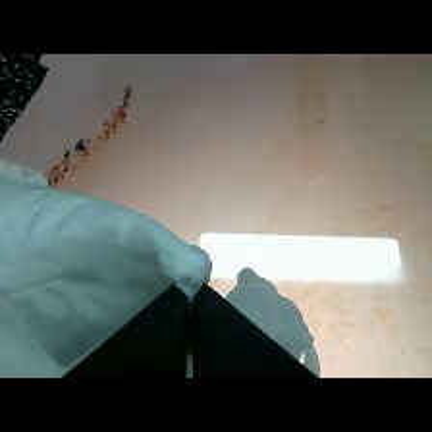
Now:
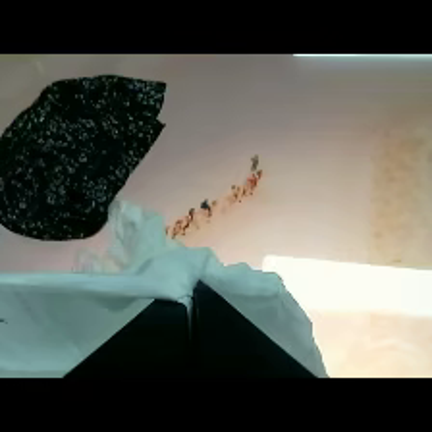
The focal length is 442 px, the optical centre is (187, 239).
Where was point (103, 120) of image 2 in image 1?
out of view
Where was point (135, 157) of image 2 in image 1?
[13, 107]
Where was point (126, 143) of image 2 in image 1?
[0, 91]
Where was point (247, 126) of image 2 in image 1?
[143, 68]
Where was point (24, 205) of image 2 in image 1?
out of view
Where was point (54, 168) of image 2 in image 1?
out of view
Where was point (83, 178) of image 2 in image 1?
out of view
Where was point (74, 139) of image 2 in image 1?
out of view
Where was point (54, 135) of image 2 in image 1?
out of view
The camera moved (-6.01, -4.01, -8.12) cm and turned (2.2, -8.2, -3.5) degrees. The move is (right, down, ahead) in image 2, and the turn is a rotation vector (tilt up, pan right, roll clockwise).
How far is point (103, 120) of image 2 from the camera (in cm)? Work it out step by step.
In image 1: out of view, so can't triangulate
Estimated depth ~ 79.5 cm
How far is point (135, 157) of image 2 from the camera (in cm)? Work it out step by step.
In image 1: (13, 107)
Lens distortion: small
Without the rotation = (13, 107) rotated by (-2.2, 8.2, 3.5) degrees = (91, 123)
Disparity in x = 91 - 135 = -44 px
Pixels from centre = 91 - 187 = -96 px
Depth = (focal length * move right - pixels from centre * move ahead) / disparity = (442 * (-6.01) - (-96) * (-8.12)) / (-44) = (-2656.42 - 779.52) / (-44) = -3435.94 / (-44) = 78.1 cm
